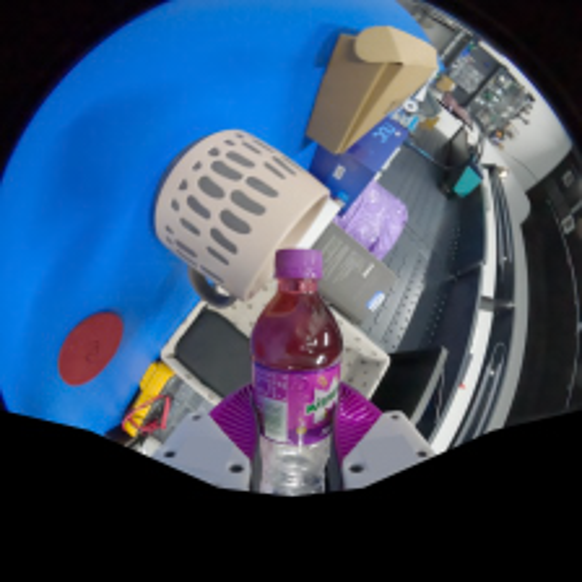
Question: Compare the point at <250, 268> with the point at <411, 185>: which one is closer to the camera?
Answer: the point at <250, 268>

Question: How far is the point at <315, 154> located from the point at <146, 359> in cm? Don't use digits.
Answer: forty-three centimetres

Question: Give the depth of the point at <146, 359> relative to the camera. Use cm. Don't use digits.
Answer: twenty-eight centimetres

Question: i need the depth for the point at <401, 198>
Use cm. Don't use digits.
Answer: ninety-one centimetres

